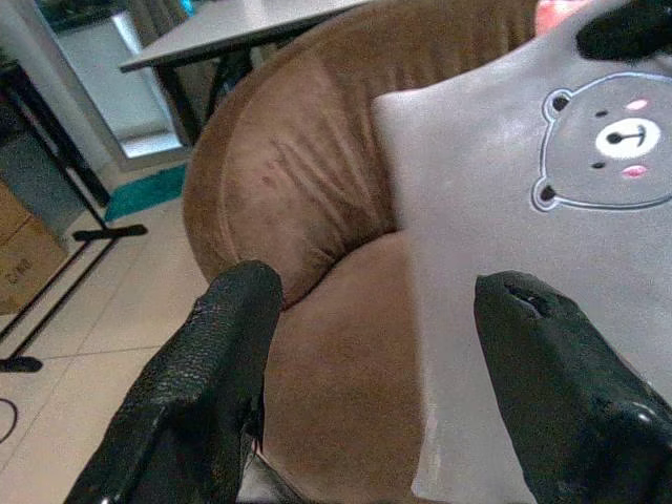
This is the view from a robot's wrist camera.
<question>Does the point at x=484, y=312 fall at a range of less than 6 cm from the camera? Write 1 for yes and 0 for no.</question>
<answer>0</answer>
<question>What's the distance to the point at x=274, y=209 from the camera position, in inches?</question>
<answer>25.7 in.</answer>
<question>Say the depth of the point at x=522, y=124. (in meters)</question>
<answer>0.273 m.</answer>
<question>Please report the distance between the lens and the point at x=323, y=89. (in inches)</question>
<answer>27.1 in.</answer>
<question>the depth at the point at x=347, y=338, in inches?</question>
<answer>24.1 in.</answer>
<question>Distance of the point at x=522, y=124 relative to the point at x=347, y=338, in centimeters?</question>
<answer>41.1 cm.</answer>
